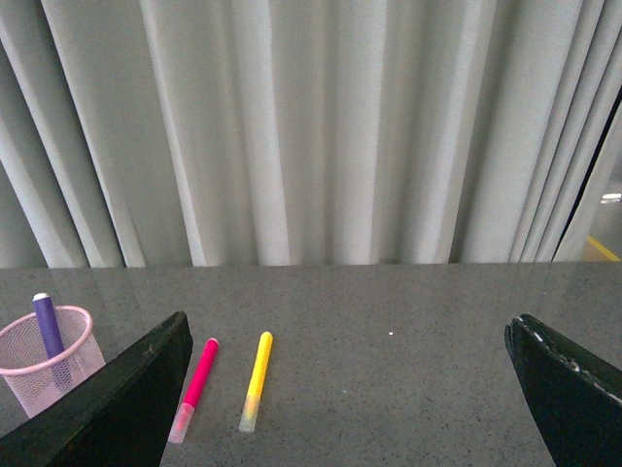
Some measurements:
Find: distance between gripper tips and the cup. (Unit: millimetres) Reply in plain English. Approximately 369 mm.
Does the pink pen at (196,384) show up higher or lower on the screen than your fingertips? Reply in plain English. In the picture, the pink pen at (196,384) appears lower than the fingertips.
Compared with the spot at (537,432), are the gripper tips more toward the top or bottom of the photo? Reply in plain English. The gripper tips are nearer the top of the photo than the spot at (537,432).
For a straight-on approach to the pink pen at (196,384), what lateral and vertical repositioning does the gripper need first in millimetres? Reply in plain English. The move is 135 mm to the left and 282 mm down.
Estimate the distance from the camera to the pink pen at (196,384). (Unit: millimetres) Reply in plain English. Around 423 mm.
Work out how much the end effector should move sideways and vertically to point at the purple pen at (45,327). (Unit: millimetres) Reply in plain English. 280 mm to the left and 204 mm down in the gripper frame.
